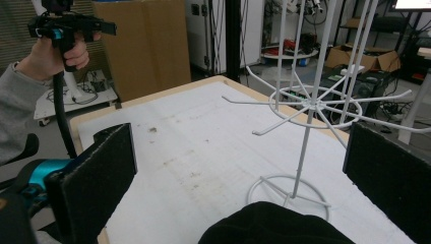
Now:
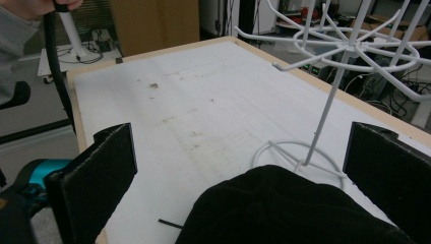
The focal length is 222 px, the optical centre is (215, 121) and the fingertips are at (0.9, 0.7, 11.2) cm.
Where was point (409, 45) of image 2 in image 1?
[355, 102]
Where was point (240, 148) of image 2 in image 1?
[235, 185]
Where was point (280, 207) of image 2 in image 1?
[269, 241]
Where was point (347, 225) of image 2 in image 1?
out of view
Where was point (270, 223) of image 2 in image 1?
out of view
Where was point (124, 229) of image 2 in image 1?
out of view
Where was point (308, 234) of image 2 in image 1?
out of view
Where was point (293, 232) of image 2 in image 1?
out of view
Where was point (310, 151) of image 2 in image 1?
[295, 186]
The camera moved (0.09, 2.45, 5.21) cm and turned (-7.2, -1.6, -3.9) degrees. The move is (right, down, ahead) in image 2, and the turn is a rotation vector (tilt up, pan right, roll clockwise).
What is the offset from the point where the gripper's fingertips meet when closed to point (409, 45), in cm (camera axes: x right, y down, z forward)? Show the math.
Match in image 1: (355, 102)
Lens distortion: small
Without the rotation = (355, 102) rotated by (7.2, 1.6, 3.9) degrees = (368, 83)
Shift in x = 368 - 409 = -41 px
Pixels from centre = 368 - 215 = 153 px
Depth = (focal length * move right - pixels from centre * move ahead) / shift = (222 * 0.09 - 153 * 5.21) / (-41) = (19.98 - 797.13) / (-41) = -777.15 / (-41) = 19.0 cm
Right of the camera: about 16.8 cm
Down from the camera: about -6.6 cm
From the fingertips = (right, down, depth) - fingertips = (16.8, -6.6, 19.0) - (0.9, 0.7, 11.2) = (15.9, -7.3, 7.8) cm
Between the fingers? no
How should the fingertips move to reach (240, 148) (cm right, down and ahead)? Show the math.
Match in image 1: (235, 185)
Lens distortion: small
Without the rotation = (235, 185) rotated by (7.2, 1.6, 3.9) degrees = (237, 157)
Shift in y = 157 - 148 = 9 px, too small to triangulate
Depth by eye: about 37.0 cm
Right of the camera = (x - centre x) * depth / focal length = (240 - 215) * 37.0 / 222 = 4.2 cm
Down from the camera = (y - centre y) * depth / focal length = (148 - 121) * 37.0 / 222 = 4.5 cm
From the fingertips = (right, down, depth) - fingertips = (4.2, 4.5, 37.0) - (0.9, 0.7, 11.2) = (3.3, 3.8, 25.8) cm
Between the fingers? no
